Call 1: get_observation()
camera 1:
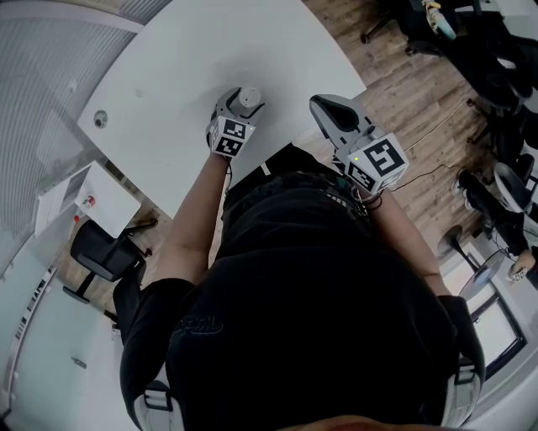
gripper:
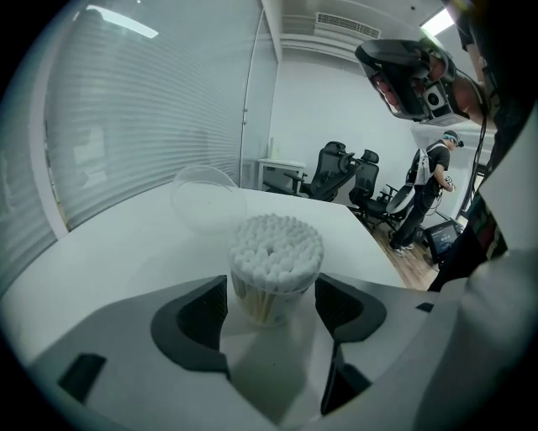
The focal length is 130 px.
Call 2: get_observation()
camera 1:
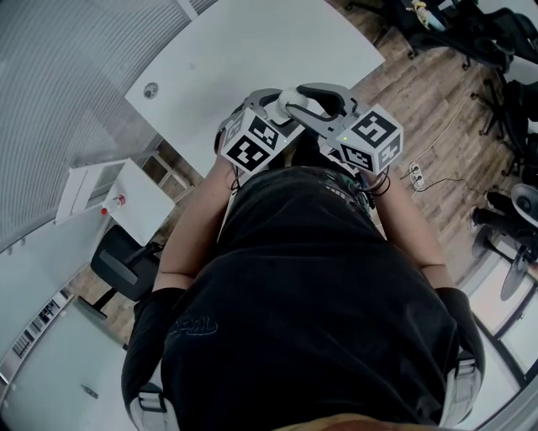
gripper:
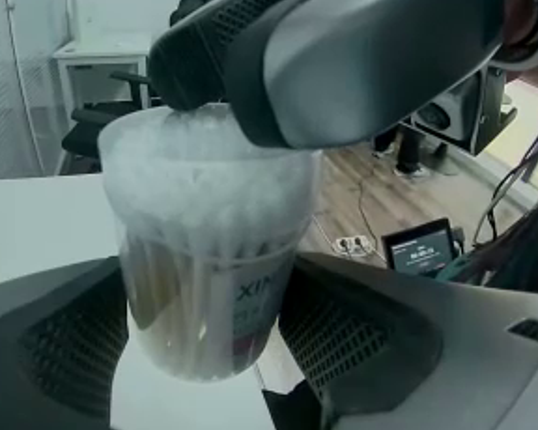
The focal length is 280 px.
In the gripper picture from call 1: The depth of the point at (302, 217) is 26 cm.
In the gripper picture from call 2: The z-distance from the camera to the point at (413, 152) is 222 cm.
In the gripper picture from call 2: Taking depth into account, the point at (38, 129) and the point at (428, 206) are 243 cm apart.
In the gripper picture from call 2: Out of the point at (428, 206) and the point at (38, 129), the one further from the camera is the point at (428, 206).
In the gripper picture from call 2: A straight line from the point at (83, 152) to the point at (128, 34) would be 123 cm long.
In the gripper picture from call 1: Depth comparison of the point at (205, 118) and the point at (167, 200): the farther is the point at (205, 118).
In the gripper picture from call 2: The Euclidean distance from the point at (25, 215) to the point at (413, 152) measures 247 cm.
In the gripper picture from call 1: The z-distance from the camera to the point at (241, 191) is 35 cm.
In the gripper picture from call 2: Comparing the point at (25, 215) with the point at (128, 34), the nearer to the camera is the point at (25, 215).
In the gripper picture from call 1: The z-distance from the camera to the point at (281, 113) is 167 cm.
